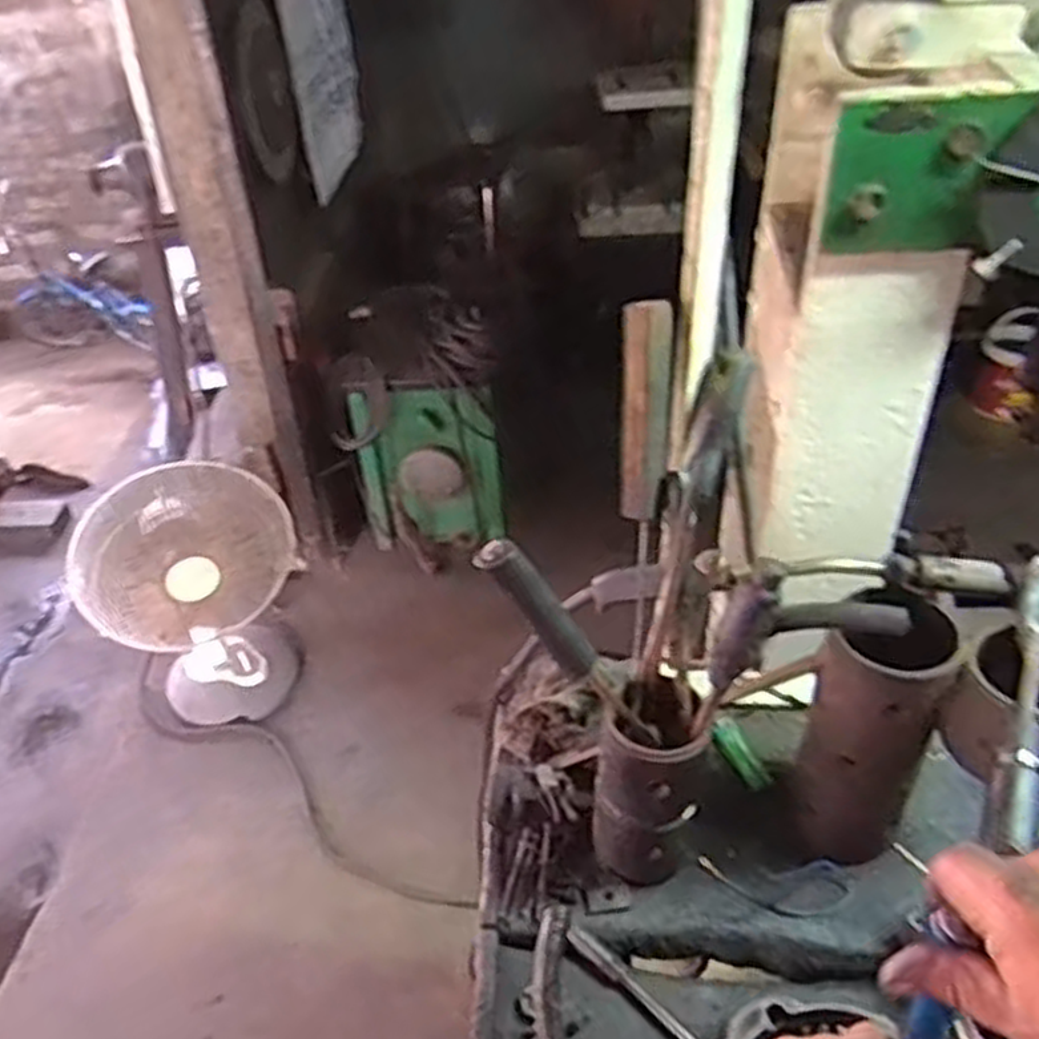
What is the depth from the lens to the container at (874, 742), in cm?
77.0
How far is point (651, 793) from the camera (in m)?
0.74
